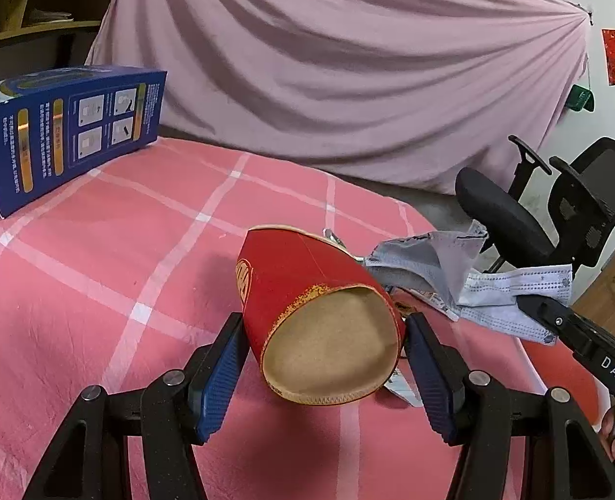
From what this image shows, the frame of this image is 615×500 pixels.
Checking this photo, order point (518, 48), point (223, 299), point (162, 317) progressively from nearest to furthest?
point (162, 317) < point (223, 299) < point (518, 48)

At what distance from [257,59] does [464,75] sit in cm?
74.3

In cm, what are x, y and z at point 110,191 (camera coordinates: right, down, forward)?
(-14.6, -4.1, 18.4)

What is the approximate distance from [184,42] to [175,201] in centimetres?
90.5

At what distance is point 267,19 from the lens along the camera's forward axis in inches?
29.27

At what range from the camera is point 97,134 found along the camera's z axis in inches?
7.02

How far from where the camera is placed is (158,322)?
12.7 cm

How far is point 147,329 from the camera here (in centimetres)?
12.2

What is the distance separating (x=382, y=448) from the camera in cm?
11.4

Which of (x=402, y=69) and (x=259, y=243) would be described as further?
(x=402, y=69)

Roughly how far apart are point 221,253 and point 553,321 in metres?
0.212

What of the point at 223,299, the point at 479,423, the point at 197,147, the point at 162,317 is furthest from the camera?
the point at 197,147

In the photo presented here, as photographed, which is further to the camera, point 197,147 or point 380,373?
point 197,147

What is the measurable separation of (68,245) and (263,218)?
0.500 feet

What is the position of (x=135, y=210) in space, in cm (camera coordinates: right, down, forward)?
(-11.8, -2.6, 18.1)

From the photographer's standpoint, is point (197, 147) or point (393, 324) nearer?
point (393, 324)

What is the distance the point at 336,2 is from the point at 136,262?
1.012m

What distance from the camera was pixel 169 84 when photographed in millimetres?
836

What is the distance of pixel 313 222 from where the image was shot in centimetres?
27.6

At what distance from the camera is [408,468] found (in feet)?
0.354

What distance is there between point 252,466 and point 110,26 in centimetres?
117.4

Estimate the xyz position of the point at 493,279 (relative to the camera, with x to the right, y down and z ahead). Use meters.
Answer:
(0.115, 0.019, 0.160)

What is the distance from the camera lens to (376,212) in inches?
13.83
